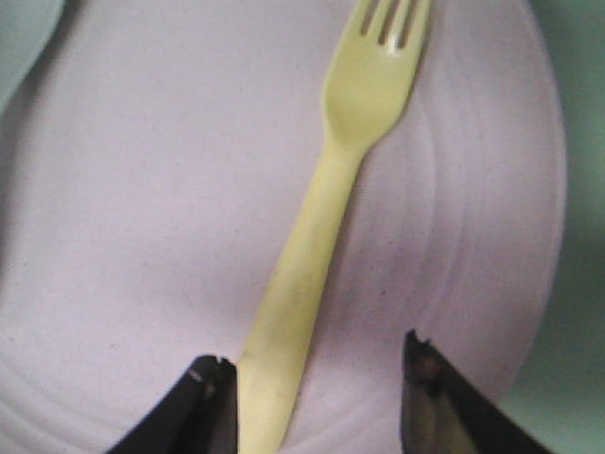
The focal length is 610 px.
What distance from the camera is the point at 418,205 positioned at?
7.65 inches

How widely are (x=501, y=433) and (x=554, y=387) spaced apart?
0.424 ft

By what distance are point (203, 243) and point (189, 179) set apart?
0.83 inches

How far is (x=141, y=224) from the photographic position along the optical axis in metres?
0.201

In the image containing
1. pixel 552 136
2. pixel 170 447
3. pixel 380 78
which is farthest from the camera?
pixel 380 78

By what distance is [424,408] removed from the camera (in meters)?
0.095

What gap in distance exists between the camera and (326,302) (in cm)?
19.8

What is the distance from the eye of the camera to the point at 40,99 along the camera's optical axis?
7.88 inches

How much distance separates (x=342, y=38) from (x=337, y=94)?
1.8 centimetres

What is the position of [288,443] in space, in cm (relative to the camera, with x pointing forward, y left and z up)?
(19.9, 0.4, -7.1)

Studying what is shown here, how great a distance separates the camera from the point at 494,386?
0.171 metres

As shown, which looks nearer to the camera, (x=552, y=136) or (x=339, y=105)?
(x=552, y=136)

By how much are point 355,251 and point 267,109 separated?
0.054 metres

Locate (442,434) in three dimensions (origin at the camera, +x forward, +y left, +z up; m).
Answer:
(0.087, -0.020, -0.029)

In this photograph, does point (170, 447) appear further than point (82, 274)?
No

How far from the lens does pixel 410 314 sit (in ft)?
0.648

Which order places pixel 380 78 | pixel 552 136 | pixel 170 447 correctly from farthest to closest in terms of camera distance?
pixel 380 78, pixel 552 136, pixel 170 447

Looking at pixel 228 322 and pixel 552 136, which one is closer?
pixel 552 136

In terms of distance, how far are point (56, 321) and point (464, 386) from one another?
0.152 metres

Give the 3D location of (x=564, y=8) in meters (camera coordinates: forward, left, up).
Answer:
(0.191, -0.082, 0.068)

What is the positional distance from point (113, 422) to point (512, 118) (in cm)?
15.8

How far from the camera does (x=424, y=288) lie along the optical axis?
197 millimetres

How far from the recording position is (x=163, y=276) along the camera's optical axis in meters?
0.202
